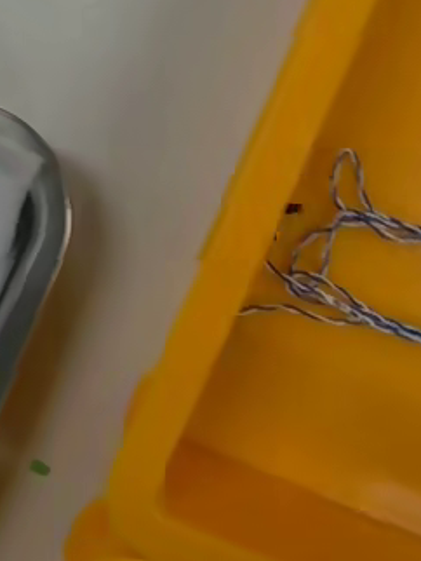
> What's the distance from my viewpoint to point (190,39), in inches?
10.3 inches.
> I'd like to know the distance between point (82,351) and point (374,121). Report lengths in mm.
145 millimeters.
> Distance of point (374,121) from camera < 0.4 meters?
Yes.
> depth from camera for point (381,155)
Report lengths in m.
0.272 meters.
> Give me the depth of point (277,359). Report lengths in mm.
278 millimeters.
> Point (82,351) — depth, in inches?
10.7 inches.
